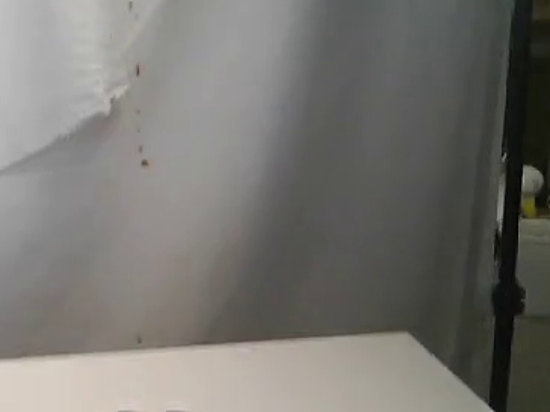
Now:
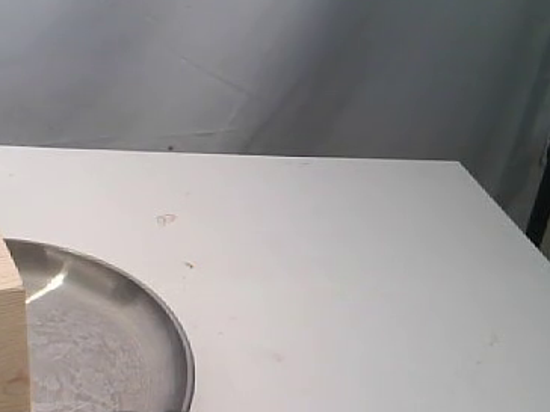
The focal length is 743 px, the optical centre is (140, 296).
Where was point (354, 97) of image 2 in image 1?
[303, 277]
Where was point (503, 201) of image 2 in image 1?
[463, 356]
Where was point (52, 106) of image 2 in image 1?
[23, 315]
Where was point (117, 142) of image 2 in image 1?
[88, 341]
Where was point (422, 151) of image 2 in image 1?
[376, 318]
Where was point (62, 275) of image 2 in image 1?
out of view
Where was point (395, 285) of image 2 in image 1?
out of view
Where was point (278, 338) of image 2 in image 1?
out of view
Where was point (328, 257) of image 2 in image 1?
out of view
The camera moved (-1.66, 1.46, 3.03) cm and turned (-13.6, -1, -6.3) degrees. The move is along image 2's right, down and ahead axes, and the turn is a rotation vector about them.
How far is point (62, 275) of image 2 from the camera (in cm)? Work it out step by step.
Match in image 1: out of view, so can't triangulate
Estimated depth ≈ 49.2 cm
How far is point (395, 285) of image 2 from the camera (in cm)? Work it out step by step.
Match in image 1: out of view, so can't triangulate
Estimated depth ≈ 51.7 cm
